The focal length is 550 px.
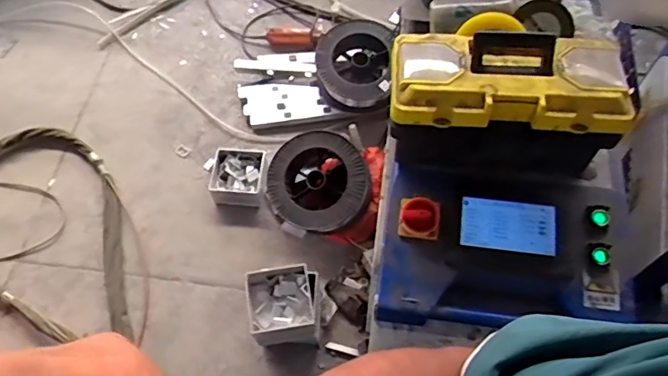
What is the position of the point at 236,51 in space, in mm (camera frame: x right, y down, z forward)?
(-364, -510, 2047)

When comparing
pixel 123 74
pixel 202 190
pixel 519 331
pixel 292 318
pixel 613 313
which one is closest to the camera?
pixel 519 331

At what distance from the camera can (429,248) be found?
920 mm

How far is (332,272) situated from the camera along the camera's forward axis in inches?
64.19

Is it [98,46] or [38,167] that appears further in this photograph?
[98,46]

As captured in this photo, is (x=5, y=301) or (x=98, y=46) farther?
(x=98, y=46)

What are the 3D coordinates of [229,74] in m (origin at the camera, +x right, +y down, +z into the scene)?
(-0.375, -0.405, 1.961)

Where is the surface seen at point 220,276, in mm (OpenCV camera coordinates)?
(-340, 263, 1632)

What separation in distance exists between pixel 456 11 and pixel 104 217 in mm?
1229

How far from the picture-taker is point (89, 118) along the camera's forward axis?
1.911 meters

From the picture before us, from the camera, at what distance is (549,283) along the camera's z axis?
893 mm

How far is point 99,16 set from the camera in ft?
7.109

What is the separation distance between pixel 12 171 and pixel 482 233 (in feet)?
5.211

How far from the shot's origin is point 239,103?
1846 millimetres

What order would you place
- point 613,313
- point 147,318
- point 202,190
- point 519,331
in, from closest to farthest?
1. point 519,331
2. point 613,313
3. point 147,318
4. point 202,190

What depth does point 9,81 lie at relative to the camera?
203.8 cm

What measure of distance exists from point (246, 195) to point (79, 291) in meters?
0.555

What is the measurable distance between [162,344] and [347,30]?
1.215m

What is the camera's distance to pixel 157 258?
1644mm

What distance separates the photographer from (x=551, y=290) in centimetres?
88.9

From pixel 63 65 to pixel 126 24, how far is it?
0.282 metres

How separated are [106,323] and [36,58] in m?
1.155

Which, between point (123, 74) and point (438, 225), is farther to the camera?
point (123, 74)
